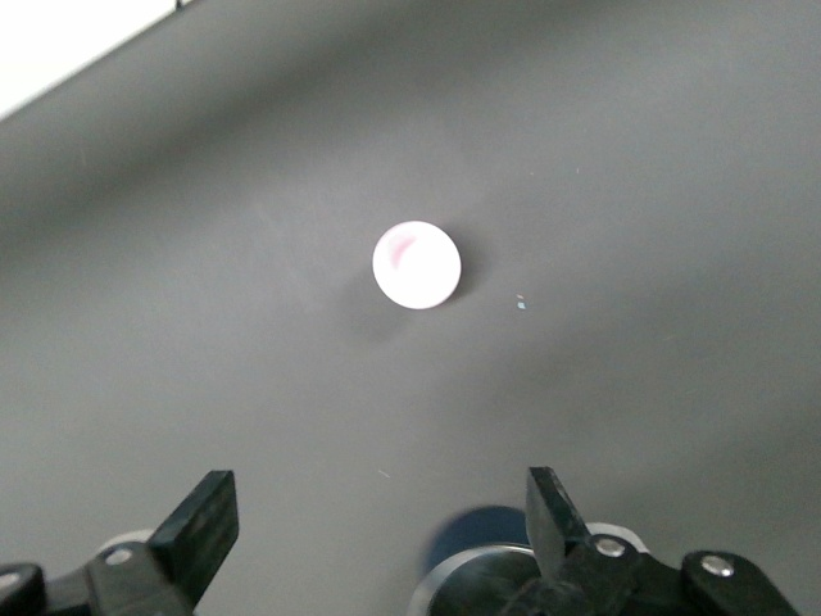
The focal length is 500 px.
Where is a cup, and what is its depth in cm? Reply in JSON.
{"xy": [416, 266], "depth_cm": 48.9}
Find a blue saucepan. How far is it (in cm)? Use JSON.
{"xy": [467, 534], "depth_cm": 51.9}
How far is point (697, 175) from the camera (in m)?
0.51
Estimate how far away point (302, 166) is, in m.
0.51
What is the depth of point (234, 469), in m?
0.55
